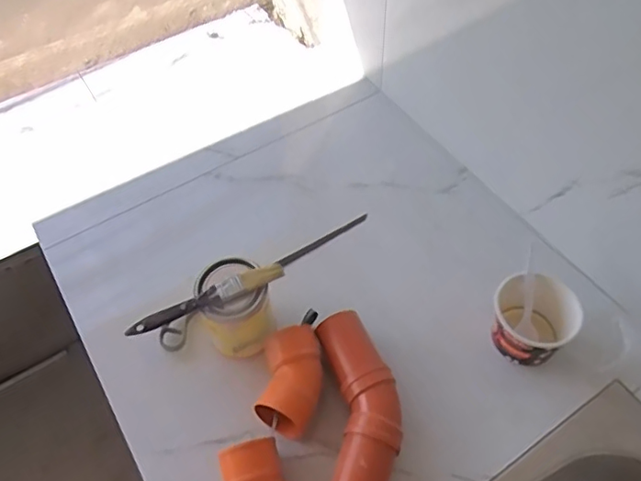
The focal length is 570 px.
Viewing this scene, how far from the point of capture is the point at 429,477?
0.625 metres

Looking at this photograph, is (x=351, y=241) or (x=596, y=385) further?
(x=351, y=241)

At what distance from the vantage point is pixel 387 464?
23.30 inches

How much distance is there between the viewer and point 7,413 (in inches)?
57.20

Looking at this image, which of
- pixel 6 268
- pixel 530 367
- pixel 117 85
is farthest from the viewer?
pixel 117 85

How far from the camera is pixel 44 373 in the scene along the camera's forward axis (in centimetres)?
155.9

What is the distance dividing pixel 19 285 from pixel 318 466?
2.346 feet

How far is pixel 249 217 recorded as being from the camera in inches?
34.51

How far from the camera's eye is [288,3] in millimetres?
1204

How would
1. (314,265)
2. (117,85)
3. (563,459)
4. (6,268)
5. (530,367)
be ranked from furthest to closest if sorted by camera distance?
(117,85) → (6,268) → (314,265) → (530,367) → (563,459)

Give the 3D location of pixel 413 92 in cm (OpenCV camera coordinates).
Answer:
(16.1, -25.7, 98.1)

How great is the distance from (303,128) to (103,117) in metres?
0.514

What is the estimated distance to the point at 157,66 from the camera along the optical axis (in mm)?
1235

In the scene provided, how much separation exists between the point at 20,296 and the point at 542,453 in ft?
3.144

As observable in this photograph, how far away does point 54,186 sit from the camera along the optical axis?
120.5cm

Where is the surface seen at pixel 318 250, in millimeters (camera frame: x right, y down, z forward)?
(-3, 14, 810)

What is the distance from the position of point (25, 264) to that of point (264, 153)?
47.5cm

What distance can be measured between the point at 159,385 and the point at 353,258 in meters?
0.315

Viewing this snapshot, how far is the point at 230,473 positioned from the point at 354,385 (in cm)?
15.7

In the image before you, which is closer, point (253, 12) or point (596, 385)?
point (596, 385)

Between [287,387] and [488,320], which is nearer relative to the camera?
[287,387]

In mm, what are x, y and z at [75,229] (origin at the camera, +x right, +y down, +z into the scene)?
(-359, -17, 833)

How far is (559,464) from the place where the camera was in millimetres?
622
